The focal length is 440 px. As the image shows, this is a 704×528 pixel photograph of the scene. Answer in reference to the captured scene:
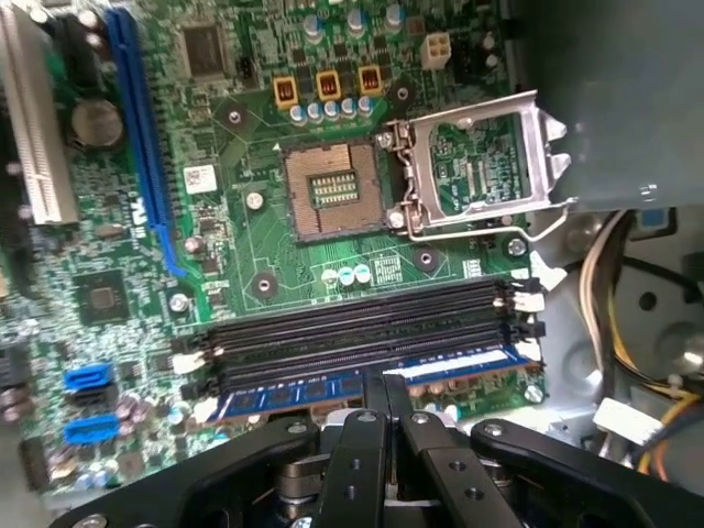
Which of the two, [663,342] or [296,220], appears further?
[663,342]

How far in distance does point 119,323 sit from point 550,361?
0.21m

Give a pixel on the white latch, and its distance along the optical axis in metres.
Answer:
(529, 349), 0.191 metres

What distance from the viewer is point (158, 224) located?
0.18 m

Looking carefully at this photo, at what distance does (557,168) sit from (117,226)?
0.615 ft

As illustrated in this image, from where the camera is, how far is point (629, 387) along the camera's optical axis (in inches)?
8.38

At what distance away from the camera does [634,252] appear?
21.7cm

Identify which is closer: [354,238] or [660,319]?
[354,238]

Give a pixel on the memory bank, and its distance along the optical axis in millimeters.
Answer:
(352, 331), 197 millimeters

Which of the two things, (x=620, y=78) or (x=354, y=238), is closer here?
(x=620, y=78)

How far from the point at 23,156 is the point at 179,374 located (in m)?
0.11

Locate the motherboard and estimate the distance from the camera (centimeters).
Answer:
[219, 253], 19.4 centimeters

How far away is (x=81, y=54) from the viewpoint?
0.18m

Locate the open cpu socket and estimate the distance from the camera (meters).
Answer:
(331,189), 0.194 meters

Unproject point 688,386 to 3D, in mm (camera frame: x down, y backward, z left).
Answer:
(52, -190, -148)

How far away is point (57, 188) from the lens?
0.579 ft

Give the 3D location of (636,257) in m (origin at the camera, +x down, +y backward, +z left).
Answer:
(-0.006, -0.218, -0.143)

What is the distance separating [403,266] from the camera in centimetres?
20.1

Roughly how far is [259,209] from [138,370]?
91mm

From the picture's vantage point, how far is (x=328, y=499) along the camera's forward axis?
7.7cm

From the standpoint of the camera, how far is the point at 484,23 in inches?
7.55

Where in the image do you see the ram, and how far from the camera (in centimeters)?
(340, 386), 18.6 centimeters
